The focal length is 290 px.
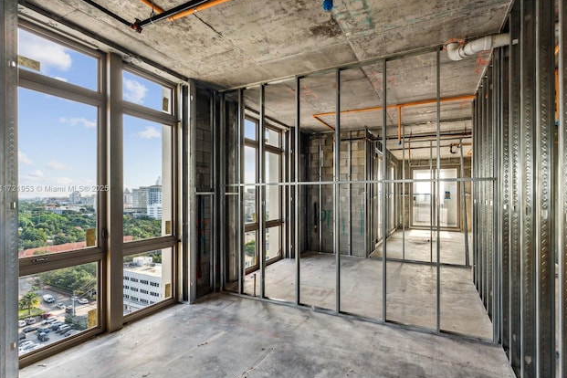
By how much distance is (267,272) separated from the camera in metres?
6.43

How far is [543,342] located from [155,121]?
4.86 metres

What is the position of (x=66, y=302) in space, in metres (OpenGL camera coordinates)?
(-2.40, -1.25, -3.18)

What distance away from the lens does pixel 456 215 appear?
44.8ft

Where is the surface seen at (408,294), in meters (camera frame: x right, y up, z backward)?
(2.16, -1.82, -4.97)

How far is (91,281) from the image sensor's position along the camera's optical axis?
11.4ft

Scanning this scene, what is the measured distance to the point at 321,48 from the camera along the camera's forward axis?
3.66m

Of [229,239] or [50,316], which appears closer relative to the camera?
[50,316]

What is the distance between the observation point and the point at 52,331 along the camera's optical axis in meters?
3.07

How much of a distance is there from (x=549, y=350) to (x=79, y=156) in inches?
185

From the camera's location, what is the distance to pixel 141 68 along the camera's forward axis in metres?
4.03

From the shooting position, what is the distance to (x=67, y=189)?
10.6 ft

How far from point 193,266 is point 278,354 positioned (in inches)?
84.6

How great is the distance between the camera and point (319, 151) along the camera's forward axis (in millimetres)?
8553

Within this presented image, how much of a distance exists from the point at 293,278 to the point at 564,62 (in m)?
5.17

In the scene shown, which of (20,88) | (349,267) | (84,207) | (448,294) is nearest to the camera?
(20,88)

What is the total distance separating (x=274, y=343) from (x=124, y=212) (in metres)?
2.50

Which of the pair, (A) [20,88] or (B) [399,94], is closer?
(A) [20,88]

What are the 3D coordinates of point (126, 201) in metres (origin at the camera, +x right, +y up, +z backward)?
(-2.07, -0.16, -3.80)

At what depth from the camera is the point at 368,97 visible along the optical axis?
538 cm

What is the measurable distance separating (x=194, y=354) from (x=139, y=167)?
99.1 inches

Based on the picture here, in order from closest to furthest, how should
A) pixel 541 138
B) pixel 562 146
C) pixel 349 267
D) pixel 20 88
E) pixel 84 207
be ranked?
pixel 562 146 < pixel 541 138 < pixel 20 88 < pixel 84 207 < pixel 349 267

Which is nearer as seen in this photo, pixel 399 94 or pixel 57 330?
pixel 57 330
